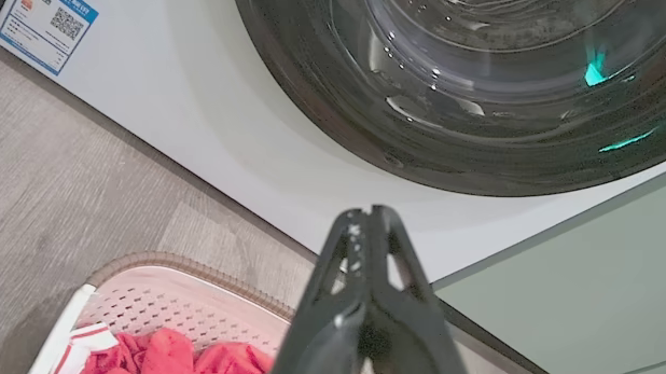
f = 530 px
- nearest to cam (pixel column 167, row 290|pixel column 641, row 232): Pixel column 167, row 290.
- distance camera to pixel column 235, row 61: 53.7 cm.
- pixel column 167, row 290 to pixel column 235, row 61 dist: 22.8 cm.
